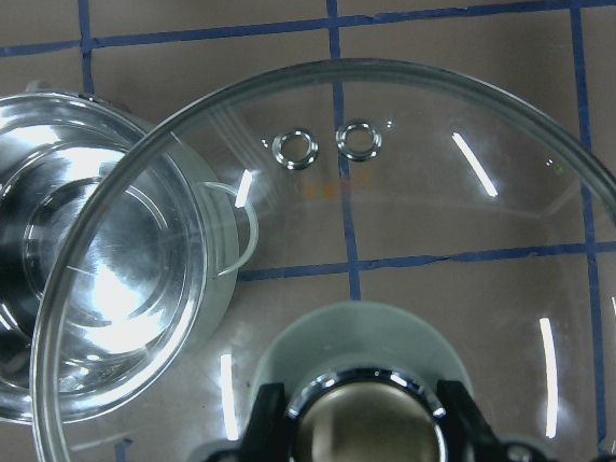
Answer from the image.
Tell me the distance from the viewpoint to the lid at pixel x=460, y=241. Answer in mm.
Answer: 484
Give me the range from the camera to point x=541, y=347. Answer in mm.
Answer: 484
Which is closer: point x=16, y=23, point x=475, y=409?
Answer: point x=475, y=409
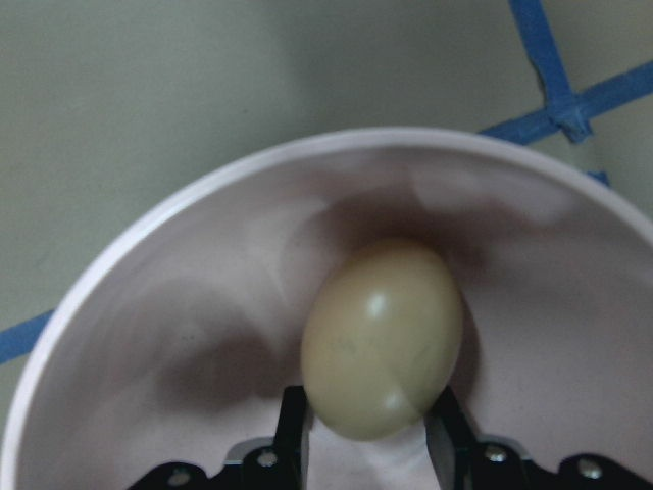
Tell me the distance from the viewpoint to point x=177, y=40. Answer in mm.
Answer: 149
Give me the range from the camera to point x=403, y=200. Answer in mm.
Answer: 148
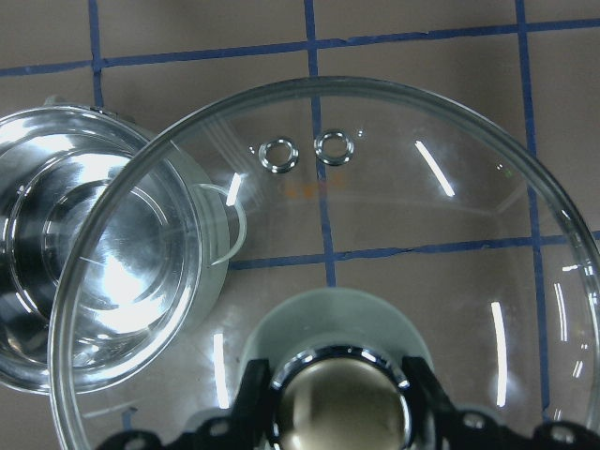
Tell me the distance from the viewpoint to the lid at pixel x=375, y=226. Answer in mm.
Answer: 489
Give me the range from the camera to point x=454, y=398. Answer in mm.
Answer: 492
